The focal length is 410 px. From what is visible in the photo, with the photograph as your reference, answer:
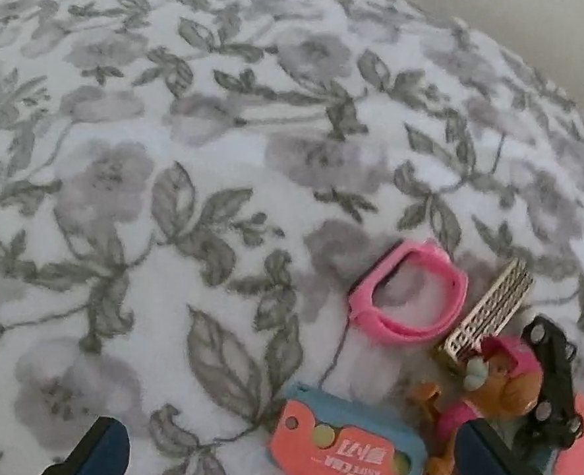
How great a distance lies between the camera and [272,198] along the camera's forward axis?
227mm

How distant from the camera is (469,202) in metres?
0.247

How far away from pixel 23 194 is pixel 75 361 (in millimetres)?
117

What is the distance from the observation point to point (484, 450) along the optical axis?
0.277 feet

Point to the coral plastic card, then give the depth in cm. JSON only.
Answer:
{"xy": [344, 452], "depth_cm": 15.0}

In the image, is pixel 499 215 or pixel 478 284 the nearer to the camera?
pixel 478 284

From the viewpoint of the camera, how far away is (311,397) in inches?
6.44

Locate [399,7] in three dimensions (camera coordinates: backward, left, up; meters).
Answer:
(-0.367, -0.109, 0.245)

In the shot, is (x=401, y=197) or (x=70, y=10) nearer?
(x=401, y=197)

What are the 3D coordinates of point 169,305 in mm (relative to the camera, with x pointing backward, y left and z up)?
(-192, 61, -32)

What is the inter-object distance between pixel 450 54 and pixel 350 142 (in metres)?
0.177

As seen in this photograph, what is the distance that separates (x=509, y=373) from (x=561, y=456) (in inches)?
2.84

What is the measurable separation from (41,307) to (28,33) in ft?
0.990

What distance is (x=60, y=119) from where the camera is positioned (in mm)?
246

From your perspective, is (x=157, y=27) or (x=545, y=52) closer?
(x=157, y=27)

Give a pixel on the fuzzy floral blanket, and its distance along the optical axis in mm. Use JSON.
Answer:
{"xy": [93, 185], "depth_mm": 221}

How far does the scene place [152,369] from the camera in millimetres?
176

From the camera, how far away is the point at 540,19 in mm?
338

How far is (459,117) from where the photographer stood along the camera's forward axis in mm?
287
